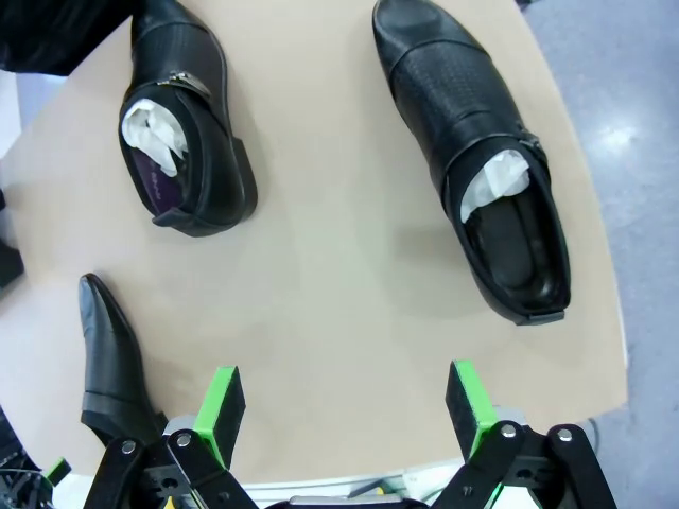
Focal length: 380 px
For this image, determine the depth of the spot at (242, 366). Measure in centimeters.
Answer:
39.3 centimeters
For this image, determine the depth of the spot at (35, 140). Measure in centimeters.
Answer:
41.7 centimeters
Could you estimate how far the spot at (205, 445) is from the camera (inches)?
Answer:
3.5 inches
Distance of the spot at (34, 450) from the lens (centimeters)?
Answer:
62.5 centimeters
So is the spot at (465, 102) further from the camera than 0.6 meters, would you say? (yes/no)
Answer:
no
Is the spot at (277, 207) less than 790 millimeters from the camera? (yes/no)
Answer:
yes
